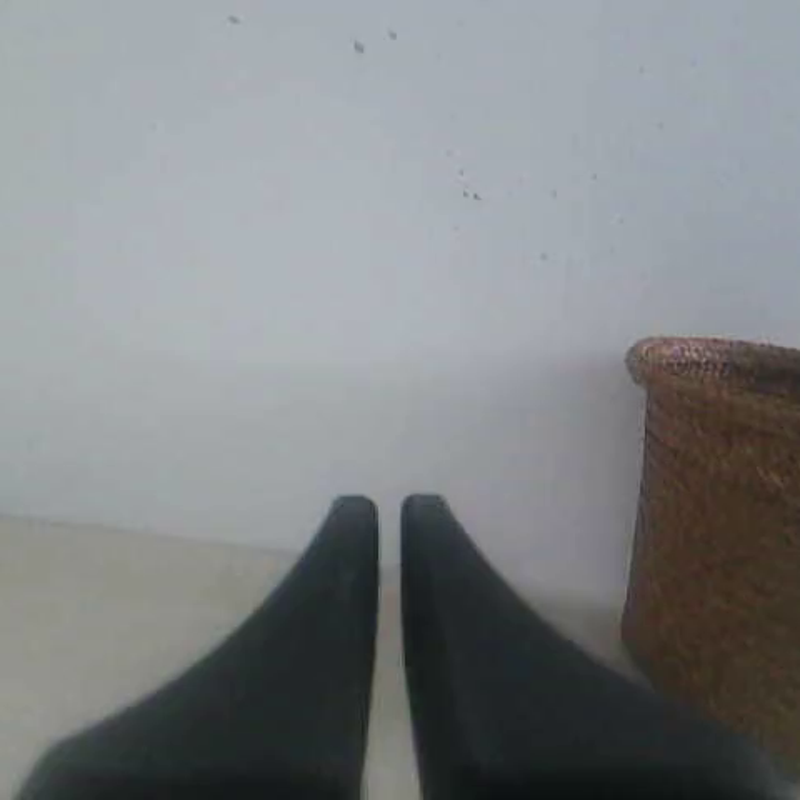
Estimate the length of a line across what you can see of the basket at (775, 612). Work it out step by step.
Real span ≈ 29.3 cm
Opposite edges: (775, 347), (775, 755)
Span in pixels = 755 − 347 = 408 px
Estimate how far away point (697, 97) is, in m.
0.616
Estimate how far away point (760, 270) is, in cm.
64.4
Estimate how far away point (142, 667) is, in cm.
52.4
